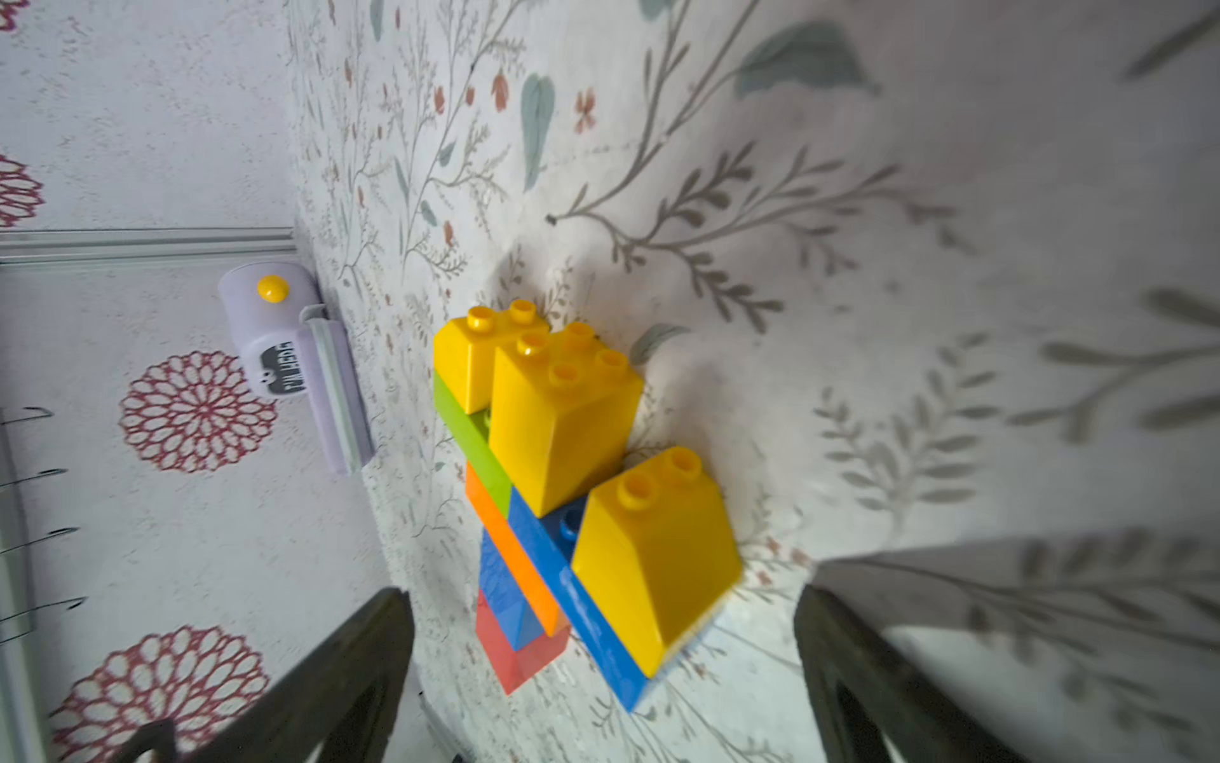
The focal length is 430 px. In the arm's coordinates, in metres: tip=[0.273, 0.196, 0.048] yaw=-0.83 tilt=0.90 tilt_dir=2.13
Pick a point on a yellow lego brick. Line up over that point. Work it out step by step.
Yellow lego brick: pixel (654, 560)
Spot straight below the gripper: (627, 603)
Offset right in the picture ~ 0.003 m
Offset up in the picture ~ 0.011 m
Picture right, in the arm's axes = (cos(yaw), sin(yaw)) = (cos(-0.83), sin(-0.83)) = (0.675, -0.738)
Picture up, in the arm's axes = (-sin(yaw), cos(yaw)) = (0.738, 0.675)
Move = offset right * picture right + offset up * picture up = 0.003 * (0.675, -0.738) + 0.011 * (0.738, 0.675) = (0.010, 0.005) m
New position = tip + move = (0.273, 0.196) + (0.010, 0.005) = (0.283, 0.201) m
Distance to move = sqrt(0.010**2 + 0.005**2) = 0.011 m
Lined up to begin with (within 0.02 m)? 0.011 < 0.02, so yes
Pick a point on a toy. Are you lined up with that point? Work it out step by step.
Toy: pixel (467, 340)
Spot straight below the gripper: (627, 603)
Offset right in the picture ~ -0.078 m
Offset up in the picture ~ 0.044 m
Picture right, in the arm's axes = (cos(yaw), sin(yaw)) = (cos(-0.83), sin(-0.83)) = (0.675, -0.738)
Picture up, in the arm's axes = (-sin(yaw), cos(yaw)) = (0.738, 0.675)
Move = offset right * picture right + offset up * picture up = -0.078 * (0.675, -0.738) + 0.044 * (0.738, 0.675) = (-0.020, 0.087) m
New position = tip + move = (0.273, 0.196) + (-0.020, 0.087) = (0.253, 0.283) m
Distance to move = sqrt((-0.020)**2 + 0.087**2) = 0.089 m
Lined up (within 0.02 m)? 0.089 >= 0.02, so no
